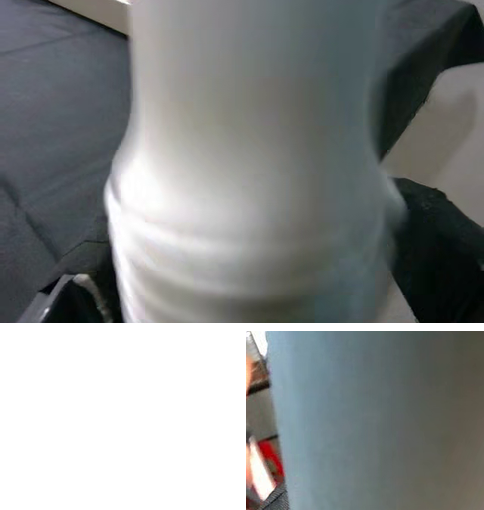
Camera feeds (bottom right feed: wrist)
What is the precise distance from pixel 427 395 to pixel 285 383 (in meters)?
0.025

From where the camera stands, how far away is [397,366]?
4.2cm

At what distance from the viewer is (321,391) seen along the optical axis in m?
0.046

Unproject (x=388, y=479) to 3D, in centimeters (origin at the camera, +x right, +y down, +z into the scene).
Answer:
(0.4, 1.0, 4.9)

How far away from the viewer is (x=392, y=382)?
43mm

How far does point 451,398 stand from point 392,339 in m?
0.012

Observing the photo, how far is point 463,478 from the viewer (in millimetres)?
48

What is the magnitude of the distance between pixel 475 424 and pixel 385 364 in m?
0.017

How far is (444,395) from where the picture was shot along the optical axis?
0.043 m

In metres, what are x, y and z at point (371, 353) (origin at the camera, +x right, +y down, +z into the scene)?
(0.001, -0.010, 0.042)

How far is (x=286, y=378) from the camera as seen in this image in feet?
0.162

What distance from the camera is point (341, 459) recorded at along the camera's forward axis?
5.0 centimetres

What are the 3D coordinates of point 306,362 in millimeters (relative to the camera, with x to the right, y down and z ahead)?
(-9, -9, 45)

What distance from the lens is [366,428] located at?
0.152 feet

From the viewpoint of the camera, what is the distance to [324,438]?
4.9 centimetres

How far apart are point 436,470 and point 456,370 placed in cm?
1.6
